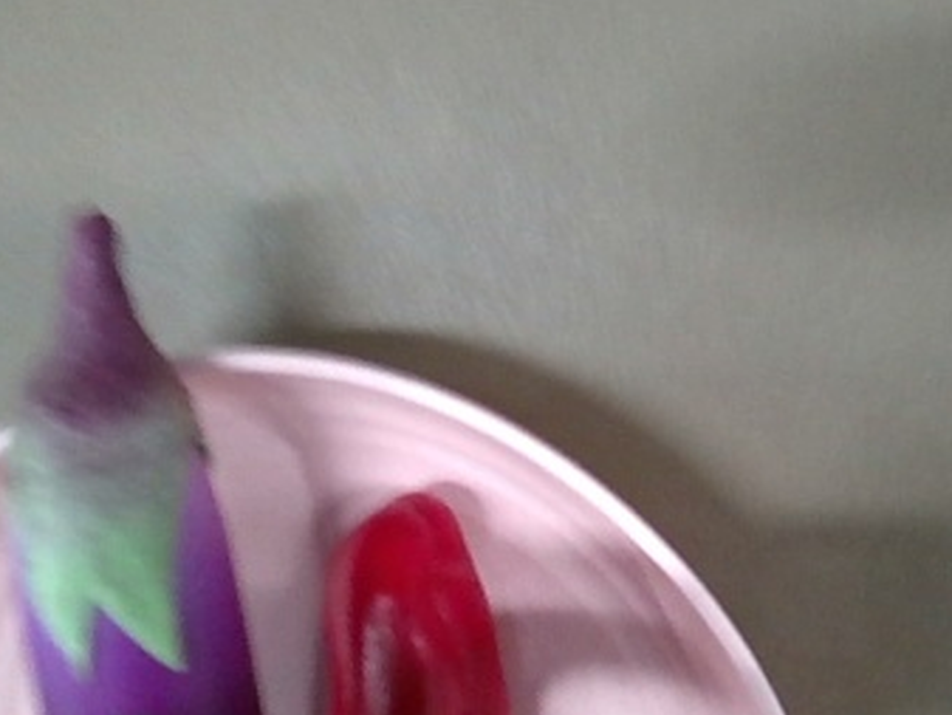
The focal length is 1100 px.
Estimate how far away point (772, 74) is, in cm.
18.6
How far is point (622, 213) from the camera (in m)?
0.196
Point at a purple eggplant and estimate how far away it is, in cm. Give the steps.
Location: (125, 577)
Opposite edges: (35, 664), (243, 626)
Span in pixels = √((243 − 35)² + (664 − 626)²) = 211 px
Physical span ≈ 3.3 cm
Distance = focal length × physical span / span in pixels = 1100 × 3.3 / 211 = 17.2 cm
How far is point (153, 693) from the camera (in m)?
0.174
